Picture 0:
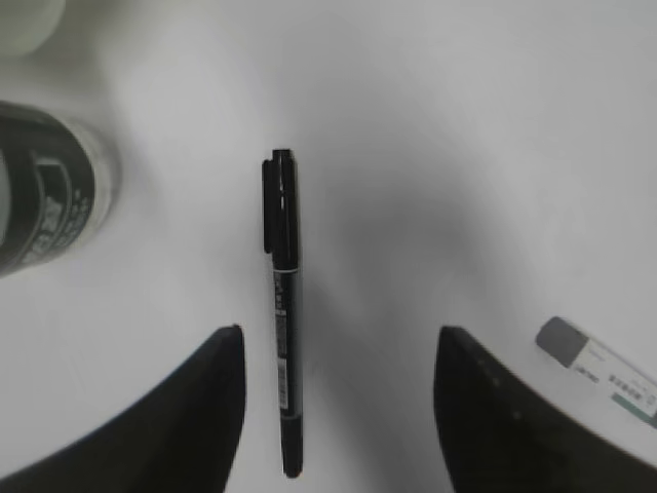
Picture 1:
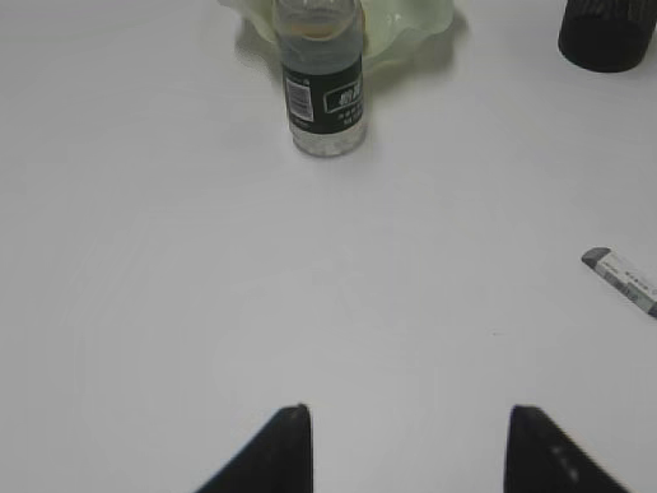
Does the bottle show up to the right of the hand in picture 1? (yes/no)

no

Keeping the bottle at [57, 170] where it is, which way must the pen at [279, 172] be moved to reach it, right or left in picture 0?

left

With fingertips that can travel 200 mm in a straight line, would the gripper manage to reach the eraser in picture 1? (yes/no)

no

